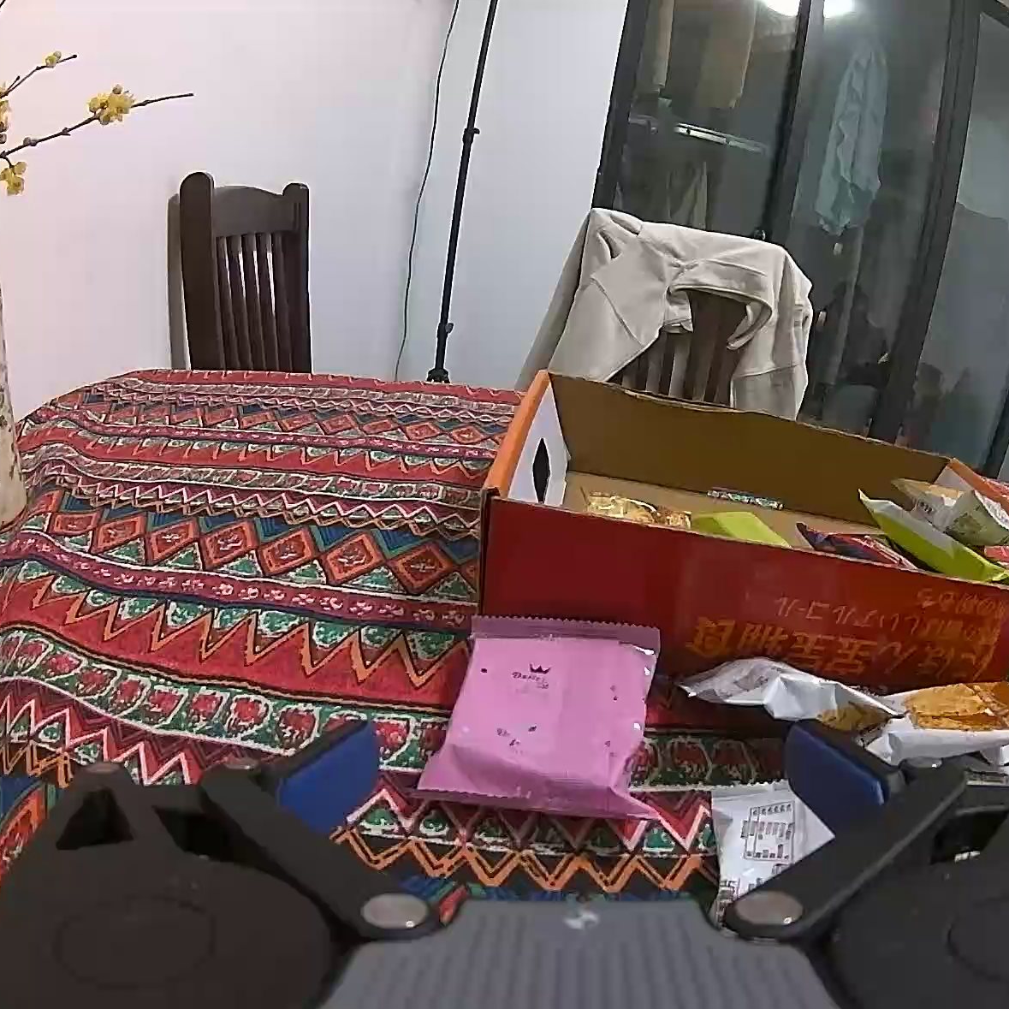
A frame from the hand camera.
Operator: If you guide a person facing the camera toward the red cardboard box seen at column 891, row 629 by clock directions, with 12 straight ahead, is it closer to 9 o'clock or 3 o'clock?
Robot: 9 o'clock
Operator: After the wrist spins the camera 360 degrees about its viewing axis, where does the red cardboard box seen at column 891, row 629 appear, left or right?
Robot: right
